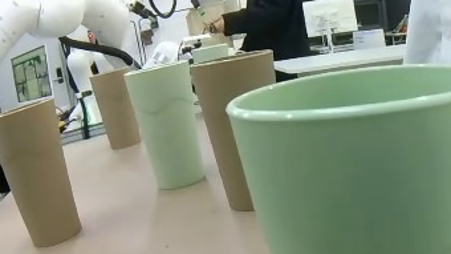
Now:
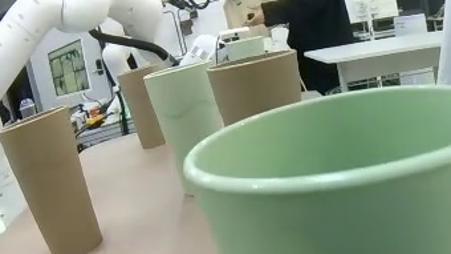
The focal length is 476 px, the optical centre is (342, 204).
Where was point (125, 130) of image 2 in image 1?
[86, 136]
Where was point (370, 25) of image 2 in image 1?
[329, 39]
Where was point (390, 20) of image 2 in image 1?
[349, 34]
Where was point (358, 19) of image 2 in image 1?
[317, 33]
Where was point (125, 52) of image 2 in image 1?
[89, 59]
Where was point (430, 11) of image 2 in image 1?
[388, 26]
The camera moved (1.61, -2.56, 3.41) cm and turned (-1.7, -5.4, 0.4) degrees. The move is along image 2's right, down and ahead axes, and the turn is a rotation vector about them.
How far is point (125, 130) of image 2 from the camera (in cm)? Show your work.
Same point in image 1: (86, 136)
Lens distortion: too large to triangulate
Depth ≈ 226.3 cm
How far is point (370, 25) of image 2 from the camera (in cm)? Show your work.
Same point in image 1: (329, 39)
Lens distortion: too large to triangulate
Depth ≈ 512.9 cm
